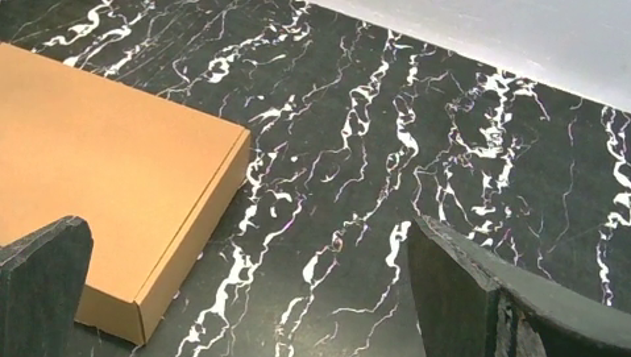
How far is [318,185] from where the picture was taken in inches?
21.09

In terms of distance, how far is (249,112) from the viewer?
1.919 feet

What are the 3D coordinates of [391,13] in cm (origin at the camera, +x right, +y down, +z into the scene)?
(9.5, -20.7, 72.0)

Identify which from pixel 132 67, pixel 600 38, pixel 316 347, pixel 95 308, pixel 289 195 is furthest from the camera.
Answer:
pixel 600 38

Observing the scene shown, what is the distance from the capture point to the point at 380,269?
0.486 m

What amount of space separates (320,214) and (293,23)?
0.945ft

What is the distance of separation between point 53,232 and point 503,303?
9.3 cm

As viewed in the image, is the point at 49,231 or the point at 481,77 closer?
the point at 49,231

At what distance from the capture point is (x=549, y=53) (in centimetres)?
68.3

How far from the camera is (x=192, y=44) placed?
64.4 centimetres

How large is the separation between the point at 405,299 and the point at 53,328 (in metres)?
0.378

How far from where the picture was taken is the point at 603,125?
64.8 cm

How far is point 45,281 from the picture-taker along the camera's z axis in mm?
117

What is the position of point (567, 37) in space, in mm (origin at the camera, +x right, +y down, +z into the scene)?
(285, -161, 663)

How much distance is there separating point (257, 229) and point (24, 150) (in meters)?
0.200

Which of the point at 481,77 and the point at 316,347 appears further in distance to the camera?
the point at 481,77

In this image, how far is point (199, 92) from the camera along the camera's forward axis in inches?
23.37

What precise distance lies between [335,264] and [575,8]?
0.403 meters

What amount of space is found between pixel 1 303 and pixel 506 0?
665 millimetres

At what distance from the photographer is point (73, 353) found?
0.401 metres

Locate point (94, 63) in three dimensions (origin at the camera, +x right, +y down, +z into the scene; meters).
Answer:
(-0.240, -0.124, 0.599)

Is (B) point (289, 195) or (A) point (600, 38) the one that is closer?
(B) point (289, 195)

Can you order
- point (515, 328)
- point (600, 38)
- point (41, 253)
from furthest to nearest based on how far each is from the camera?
point (600, 38) > point (41, 253) > point (515, 328)
